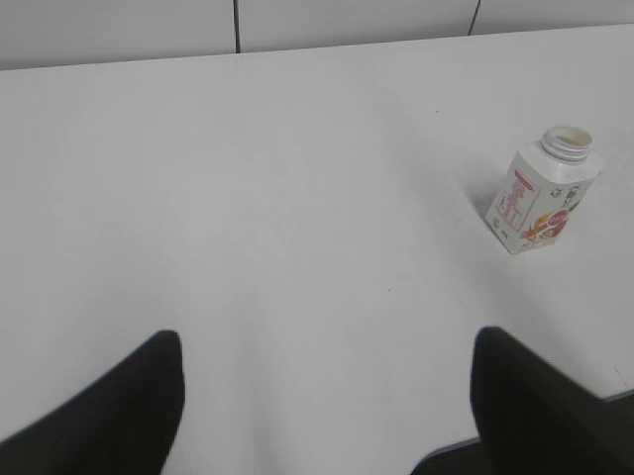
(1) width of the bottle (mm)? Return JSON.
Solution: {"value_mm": 65}
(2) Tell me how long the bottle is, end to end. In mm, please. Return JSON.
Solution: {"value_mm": 121}
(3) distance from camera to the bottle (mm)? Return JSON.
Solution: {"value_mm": 400}
